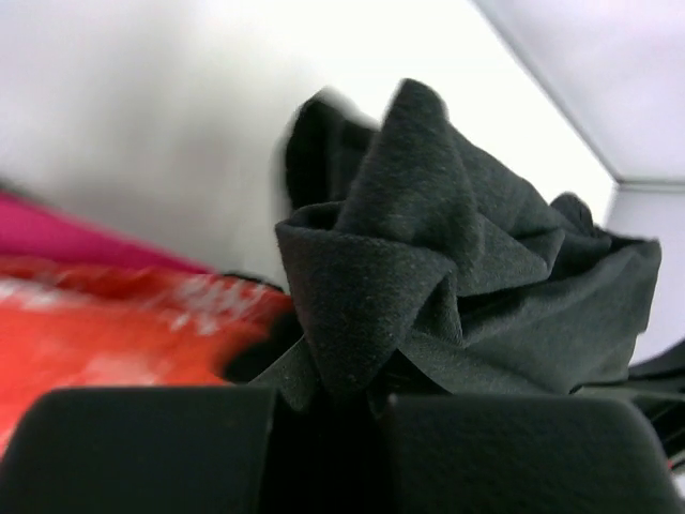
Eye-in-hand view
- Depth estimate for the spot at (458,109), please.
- Around 60.1 cm.
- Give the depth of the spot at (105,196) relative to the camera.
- Around 36.1 cm.
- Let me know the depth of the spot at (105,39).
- Around 33.8 cm.
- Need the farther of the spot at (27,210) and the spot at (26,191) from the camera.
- The spot at (26,191).
